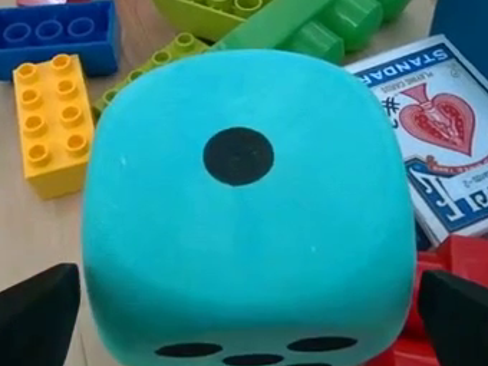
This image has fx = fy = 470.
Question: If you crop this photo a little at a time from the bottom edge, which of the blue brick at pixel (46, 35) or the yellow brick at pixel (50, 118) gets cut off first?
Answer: The yellow brick

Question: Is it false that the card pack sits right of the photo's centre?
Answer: No

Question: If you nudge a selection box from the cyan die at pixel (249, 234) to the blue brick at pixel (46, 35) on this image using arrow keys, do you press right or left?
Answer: Left

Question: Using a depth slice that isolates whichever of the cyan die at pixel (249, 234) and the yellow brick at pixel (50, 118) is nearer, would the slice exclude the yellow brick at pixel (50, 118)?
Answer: Yes

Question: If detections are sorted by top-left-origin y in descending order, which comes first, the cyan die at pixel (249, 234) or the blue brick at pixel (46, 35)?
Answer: The cyan die

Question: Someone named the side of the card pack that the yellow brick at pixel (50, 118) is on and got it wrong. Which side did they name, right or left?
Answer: Right

